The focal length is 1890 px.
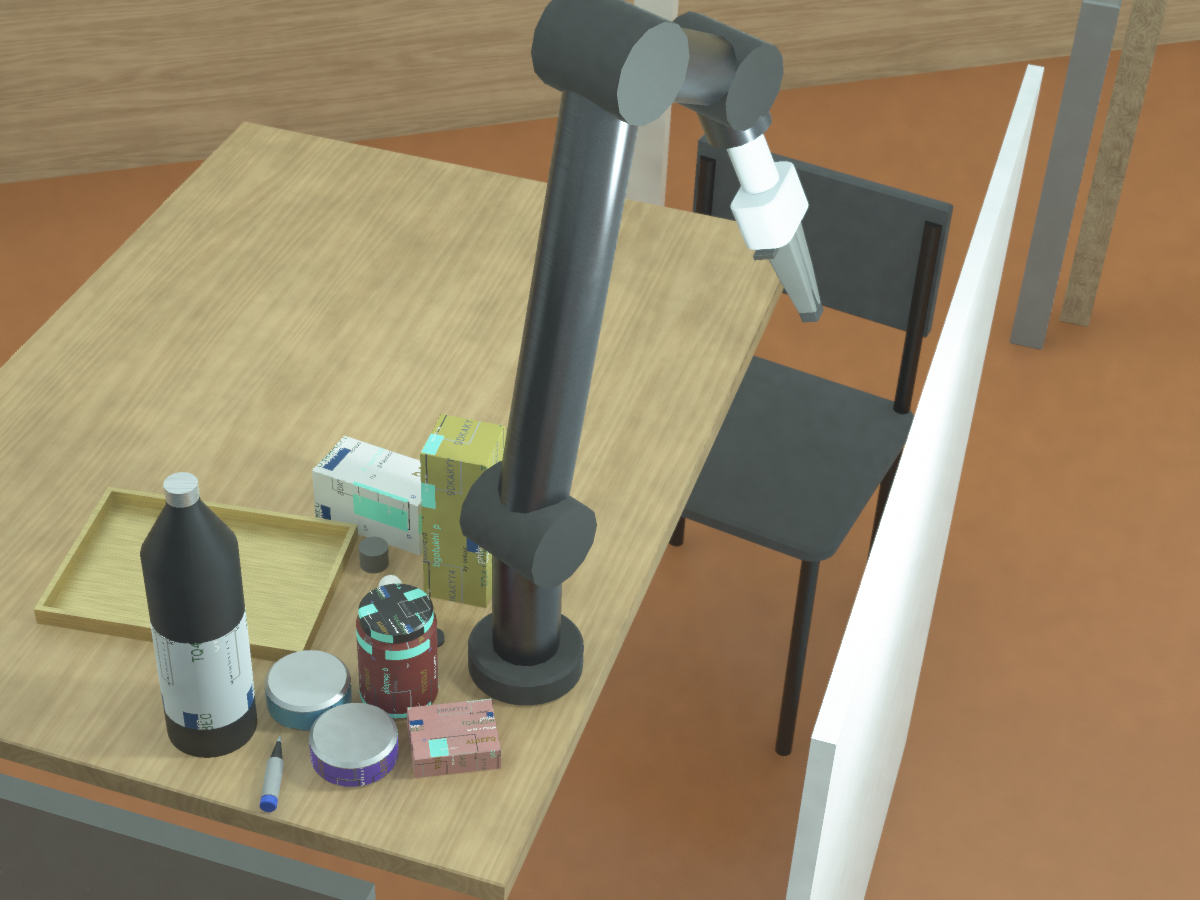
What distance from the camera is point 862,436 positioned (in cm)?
304.7

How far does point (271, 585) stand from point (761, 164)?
2.241ft

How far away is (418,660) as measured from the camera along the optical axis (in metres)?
1.83

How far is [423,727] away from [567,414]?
1.155 feet

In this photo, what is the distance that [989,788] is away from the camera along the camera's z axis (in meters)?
3.08

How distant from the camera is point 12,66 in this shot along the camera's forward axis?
425.1 centimetres

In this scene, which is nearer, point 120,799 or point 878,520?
point 120,799

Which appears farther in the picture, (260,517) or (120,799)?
(120,799)

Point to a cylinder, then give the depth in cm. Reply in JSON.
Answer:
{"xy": [373, 555], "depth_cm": 203.1}

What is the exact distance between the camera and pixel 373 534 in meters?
2.08

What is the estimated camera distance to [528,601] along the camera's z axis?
1.84m

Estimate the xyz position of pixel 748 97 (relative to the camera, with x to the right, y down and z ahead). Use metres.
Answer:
(0.146, -0.348, 1.861)

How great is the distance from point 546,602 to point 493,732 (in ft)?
0.45

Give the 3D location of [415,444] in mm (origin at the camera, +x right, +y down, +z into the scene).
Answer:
(-217, -6, 2222)

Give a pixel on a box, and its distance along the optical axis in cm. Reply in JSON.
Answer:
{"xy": [442, 500], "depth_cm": 193.0}

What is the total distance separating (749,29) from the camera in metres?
4.78

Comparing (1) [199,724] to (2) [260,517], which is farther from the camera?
(2) [260,517]

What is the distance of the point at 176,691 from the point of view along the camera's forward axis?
5.843 feet

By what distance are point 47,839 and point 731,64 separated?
3.124 feet
